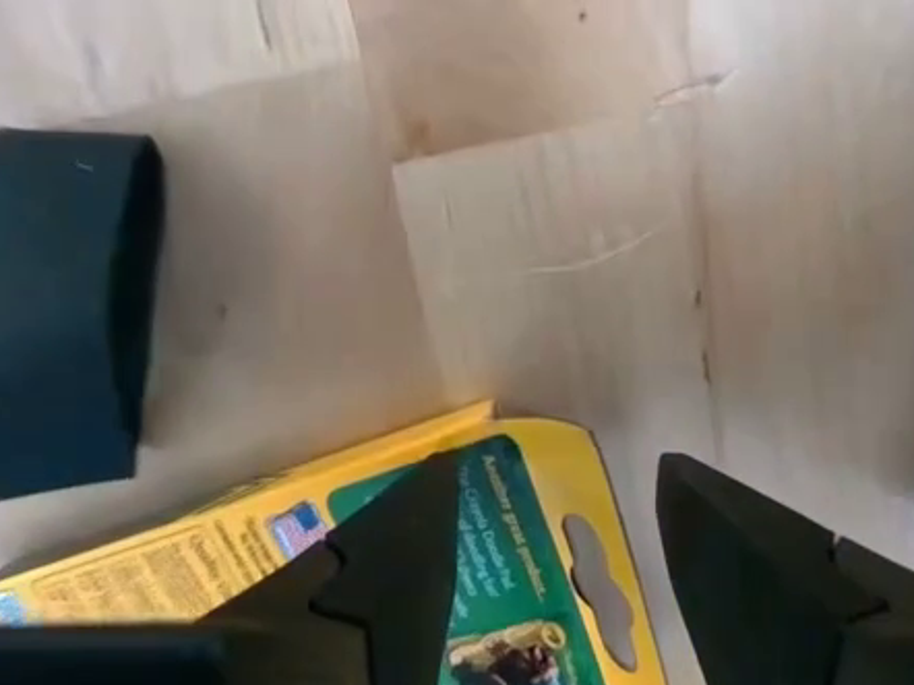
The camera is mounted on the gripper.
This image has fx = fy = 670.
Would the horizontal pixel coordinate of the centre be smaller than that of the black clip located at 52,311?
Answer:
no
Which gripper side, left or right, should face the black clip located at 52,311 for a sideways push, as the camera sees it?
Answer:
left
